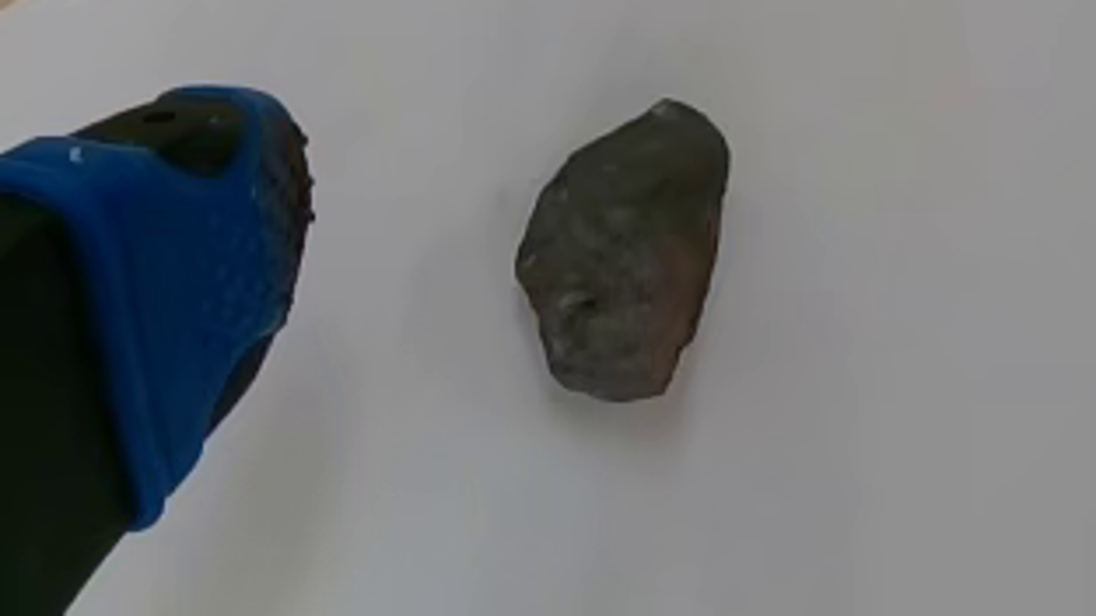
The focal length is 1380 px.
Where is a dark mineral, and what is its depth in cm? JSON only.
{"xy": [625, 229], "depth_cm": 12.9}
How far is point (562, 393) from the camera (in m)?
0.14
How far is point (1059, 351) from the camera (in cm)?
15.0
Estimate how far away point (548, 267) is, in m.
0.13
